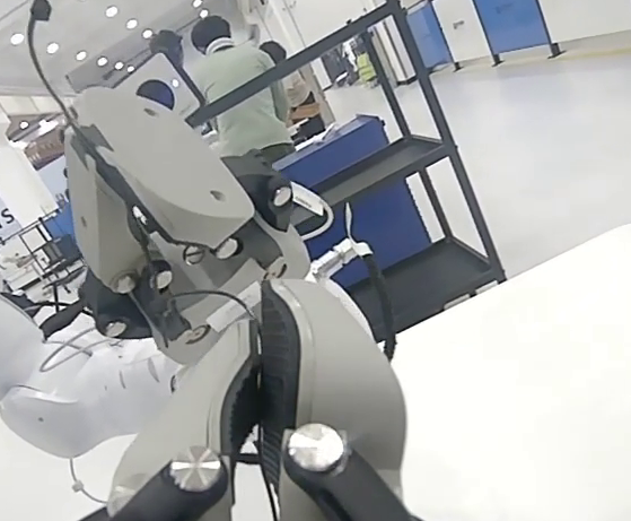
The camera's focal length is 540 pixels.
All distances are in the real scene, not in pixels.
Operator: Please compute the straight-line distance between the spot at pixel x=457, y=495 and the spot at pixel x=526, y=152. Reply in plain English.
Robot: As the crow flies, the spot at pixel x=457, y=495 to the spot at pixel x=526, y=152 is 12.3 ft.
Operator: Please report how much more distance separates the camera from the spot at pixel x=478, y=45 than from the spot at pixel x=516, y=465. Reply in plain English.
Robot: Along the optical axis, the spot at pixel x=478, y=45 is offset behind the spot at pixel x=516, y=465 by 20.2 ft.
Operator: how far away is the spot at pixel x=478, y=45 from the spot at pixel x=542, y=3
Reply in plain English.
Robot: The spot at pixel x=542, y=3 and the spot at pixel x=478, y=45 sit about 3.8 ft from each other.
